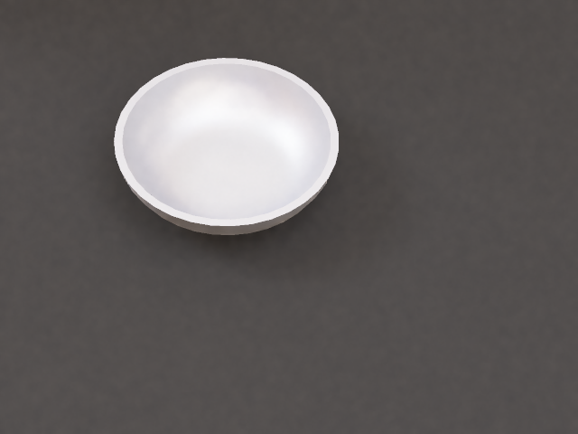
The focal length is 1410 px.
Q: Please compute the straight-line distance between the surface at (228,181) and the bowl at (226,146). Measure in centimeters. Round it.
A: 2 cm
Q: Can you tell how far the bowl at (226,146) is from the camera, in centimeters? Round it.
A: 54 cm
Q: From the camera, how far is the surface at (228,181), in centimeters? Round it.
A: 53 cm
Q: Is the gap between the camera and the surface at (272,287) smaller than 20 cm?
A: no
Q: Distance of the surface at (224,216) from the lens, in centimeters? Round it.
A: 52 cm
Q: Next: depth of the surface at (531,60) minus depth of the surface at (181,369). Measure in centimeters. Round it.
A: 10 cm
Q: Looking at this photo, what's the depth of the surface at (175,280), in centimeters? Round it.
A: 51 cm
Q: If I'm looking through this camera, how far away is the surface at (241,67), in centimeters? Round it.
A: 54 cm
